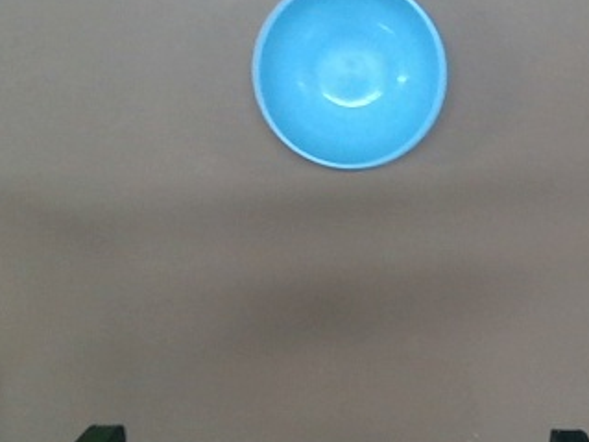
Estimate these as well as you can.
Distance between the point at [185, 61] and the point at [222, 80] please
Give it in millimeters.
That's roughly 31 mm.
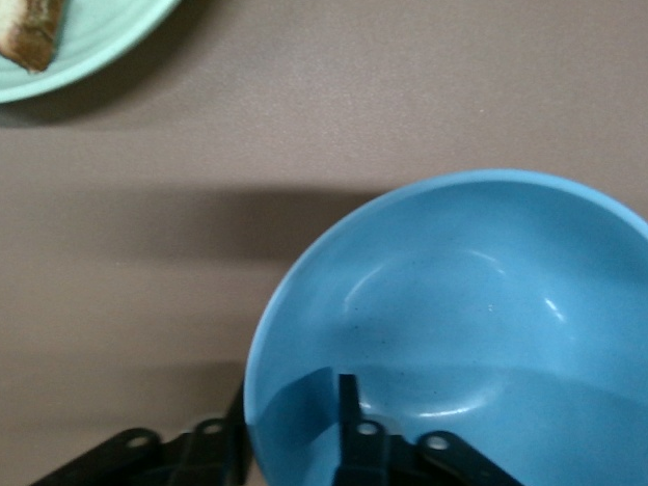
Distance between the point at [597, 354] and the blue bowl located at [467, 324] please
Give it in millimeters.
That's roughly 44 mm.
